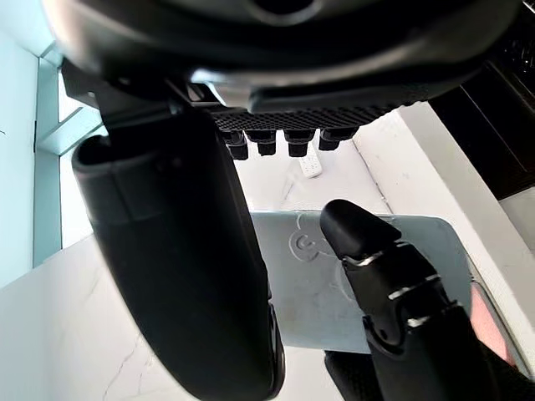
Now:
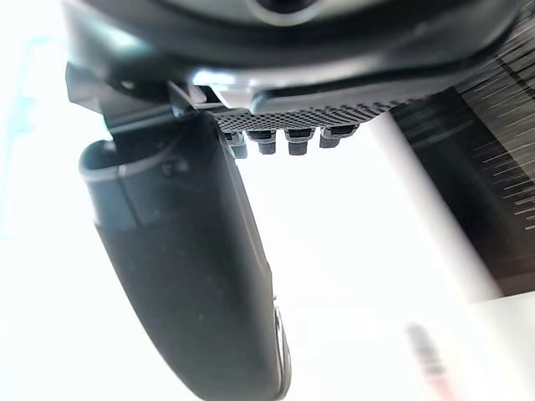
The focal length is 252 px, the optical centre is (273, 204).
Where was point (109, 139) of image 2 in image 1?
on the gripper
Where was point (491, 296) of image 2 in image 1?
out of view
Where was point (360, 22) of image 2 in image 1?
on the gripper
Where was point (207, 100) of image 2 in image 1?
on the gripper
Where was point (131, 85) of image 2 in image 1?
on the gripper
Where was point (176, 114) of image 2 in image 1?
on the gripper
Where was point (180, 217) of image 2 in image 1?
on the gripper
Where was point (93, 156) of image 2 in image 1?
on the gripper
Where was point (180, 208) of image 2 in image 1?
on the gripper
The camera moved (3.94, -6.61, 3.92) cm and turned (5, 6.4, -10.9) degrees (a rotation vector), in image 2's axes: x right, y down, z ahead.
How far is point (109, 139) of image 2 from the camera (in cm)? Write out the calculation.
Same point in image 1: it moves with the camera, so can't triangulate
Depth ~ 5.0 cm
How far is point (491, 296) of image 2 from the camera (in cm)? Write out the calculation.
Same point in image 1: out of view, so can't triangulate
Depth ~ 30.0 cm
